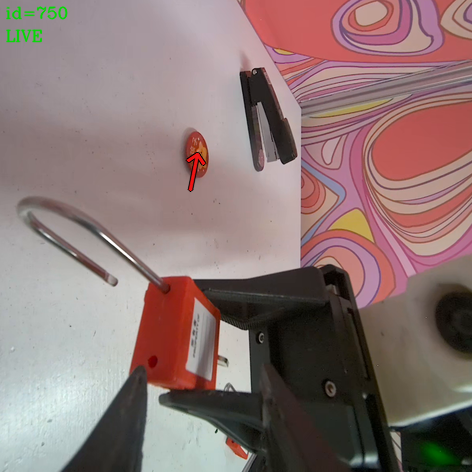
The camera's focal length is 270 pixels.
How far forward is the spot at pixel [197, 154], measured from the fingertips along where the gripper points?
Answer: 26 cm.
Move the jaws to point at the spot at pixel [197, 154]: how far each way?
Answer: 0 cm left and 2 cm up.
